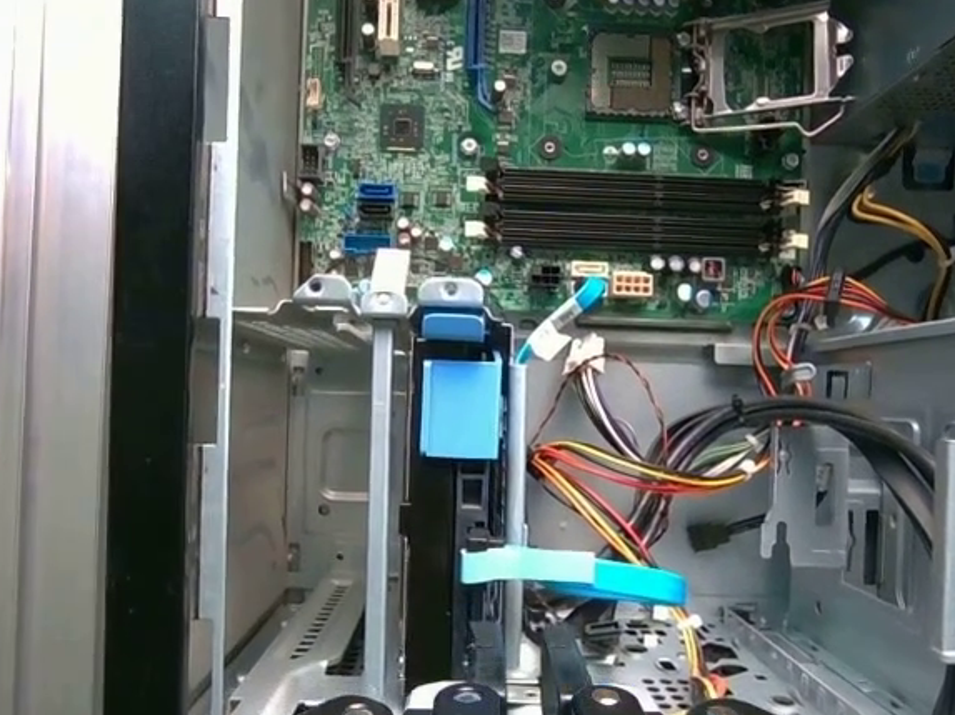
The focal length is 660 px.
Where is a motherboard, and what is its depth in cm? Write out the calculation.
Position in the image: (502, 135)
Edge pixels: (300, 158), (800, 158)
Size in the image = 800 - 300 = 500 px
True size ~ 23.9 cm
Depth = focal length * true size / size in the image = 660 * 23.9 / 500 = 31.5 cm
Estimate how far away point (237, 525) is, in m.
0.240
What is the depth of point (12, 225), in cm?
32.7
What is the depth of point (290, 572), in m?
0.324
